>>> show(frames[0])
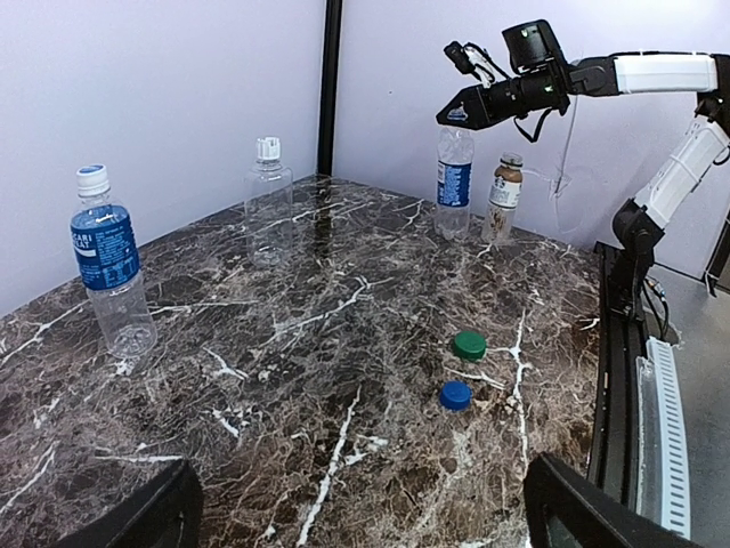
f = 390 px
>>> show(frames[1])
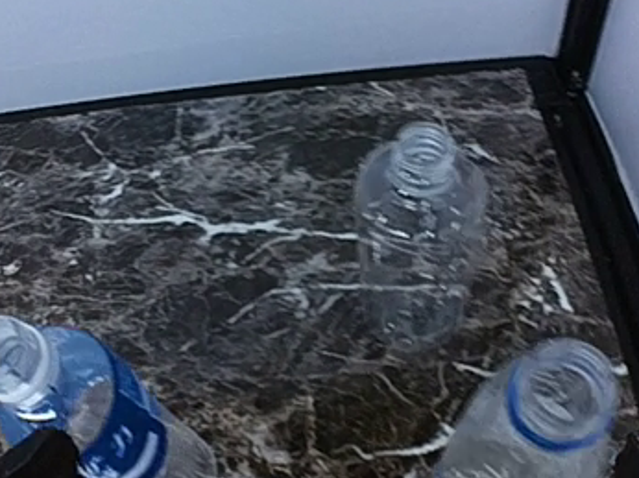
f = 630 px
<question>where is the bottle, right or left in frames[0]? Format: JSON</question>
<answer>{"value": "left"}</answer>
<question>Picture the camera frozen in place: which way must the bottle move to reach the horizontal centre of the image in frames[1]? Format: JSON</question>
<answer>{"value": "left"}</answer>
